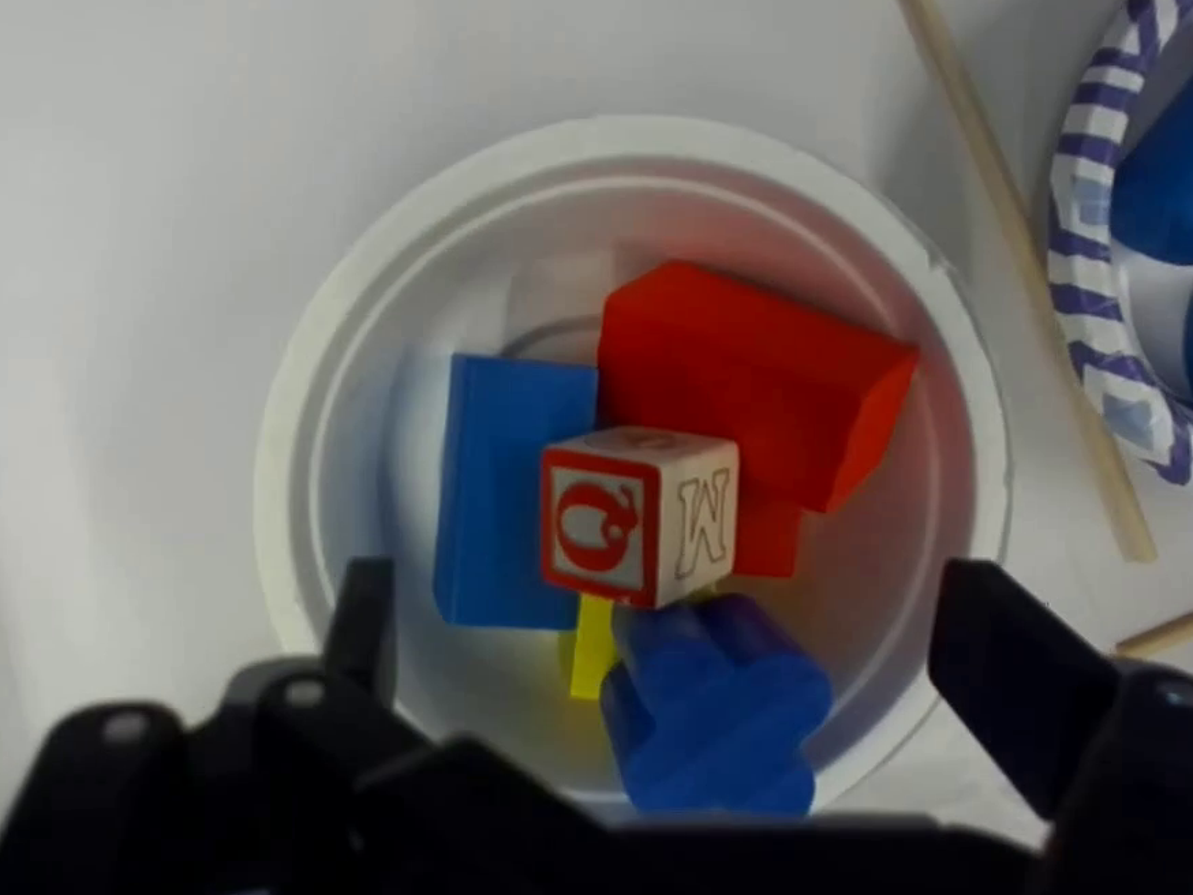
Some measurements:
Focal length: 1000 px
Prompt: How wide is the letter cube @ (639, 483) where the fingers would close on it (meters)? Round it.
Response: approximately 0.04 m

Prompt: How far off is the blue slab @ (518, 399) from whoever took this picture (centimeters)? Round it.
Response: approximately 23 cm

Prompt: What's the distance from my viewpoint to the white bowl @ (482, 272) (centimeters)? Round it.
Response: approximately 24 cm

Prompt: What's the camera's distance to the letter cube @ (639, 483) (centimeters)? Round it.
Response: approximately 20 cm

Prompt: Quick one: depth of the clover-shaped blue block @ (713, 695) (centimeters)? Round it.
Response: approximately 19 cm

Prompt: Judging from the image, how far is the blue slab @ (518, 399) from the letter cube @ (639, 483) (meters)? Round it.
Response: approximately 0.04 m

